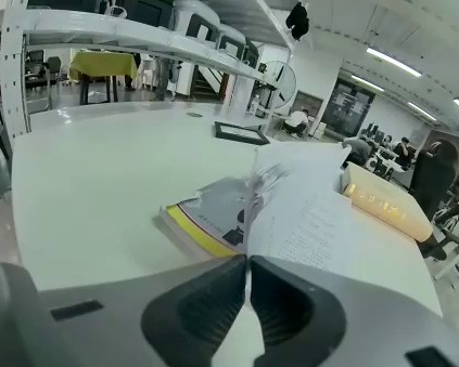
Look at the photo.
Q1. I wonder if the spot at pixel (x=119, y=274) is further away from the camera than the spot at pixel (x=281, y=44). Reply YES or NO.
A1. NO

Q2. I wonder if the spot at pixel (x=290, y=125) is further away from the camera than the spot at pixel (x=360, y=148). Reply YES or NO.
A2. YES

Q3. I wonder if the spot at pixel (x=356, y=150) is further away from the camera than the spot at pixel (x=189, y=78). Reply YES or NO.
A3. NO

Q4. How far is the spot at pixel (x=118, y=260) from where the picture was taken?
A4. about 12cm

